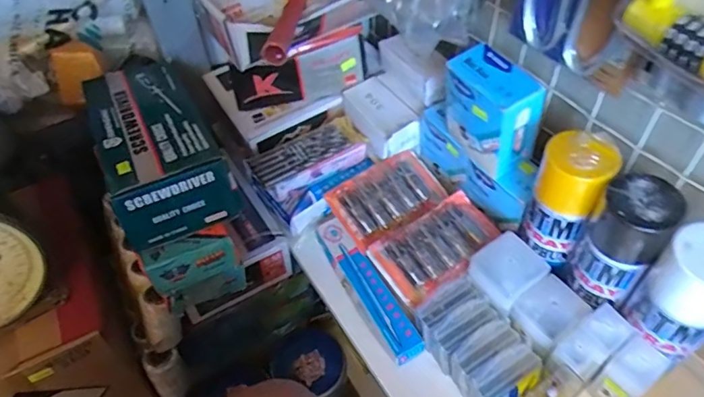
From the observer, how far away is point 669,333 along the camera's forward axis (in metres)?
0.42

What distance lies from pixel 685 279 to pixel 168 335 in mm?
545

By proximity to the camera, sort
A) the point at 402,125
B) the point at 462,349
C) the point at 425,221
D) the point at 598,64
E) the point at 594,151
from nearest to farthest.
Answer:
the point at 598,64 → the point at 594,151 → the point at 462,349 → the point at 425,221 → the point at 402,125

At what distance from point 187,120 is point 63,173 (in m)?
0.30

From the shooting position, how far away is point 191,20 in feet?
2.36

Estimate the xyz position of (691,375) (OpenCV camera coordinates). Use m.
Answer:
(0.351, 0.183, 0.515)

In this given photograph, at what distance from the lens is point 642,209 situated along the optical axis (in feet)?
1.35

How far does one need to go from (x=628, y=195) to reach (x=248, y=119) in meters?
0.51

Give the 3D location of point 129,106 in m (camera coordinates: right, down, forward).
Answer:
(-0.271, -0.112, 0.608)

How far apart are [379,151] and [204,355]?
1.251 ft

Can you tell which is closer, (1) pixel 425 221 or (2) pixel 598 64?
(2) pixel 598 64

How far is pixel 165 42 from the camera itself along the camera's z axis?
2.422 ft

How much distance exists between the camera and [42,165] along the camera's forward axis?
2.454 feet

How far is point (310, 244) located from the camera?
0.68 meters

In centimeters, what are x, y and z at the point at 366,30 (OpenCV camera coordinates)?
(2.5, -28.3, 84.2)

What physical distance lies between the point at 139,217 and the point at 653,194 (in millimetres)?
481

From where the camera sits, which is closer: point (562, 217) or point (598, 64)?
point (598, 64)

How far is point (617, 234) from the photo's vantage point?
0.44m

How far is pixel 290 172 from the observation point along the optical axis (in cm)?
65.4

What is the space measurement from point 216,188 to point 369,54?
326 mm

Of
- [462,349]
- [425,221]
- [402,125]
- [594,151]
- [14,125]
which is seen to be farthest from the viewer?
[14,125]

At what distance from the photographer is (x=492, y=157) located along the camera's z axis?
552 millimetres

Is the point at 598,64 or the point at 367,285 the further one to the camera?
the point at 367,285
